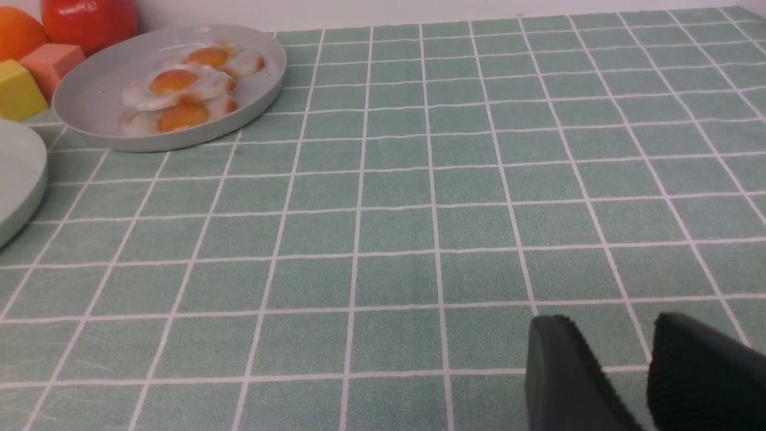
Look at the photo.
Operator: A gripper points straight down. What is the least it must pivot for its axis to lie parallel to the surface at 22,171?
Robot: 81 degrees.
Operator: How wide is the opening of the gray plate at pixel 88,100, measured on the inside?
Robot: 17.5 centimeters.
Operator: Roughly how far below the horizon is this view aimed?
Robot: 42 degrees.
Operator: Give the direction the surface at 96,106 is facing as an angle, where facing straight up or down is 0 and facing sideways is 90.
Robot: 7 degrees.
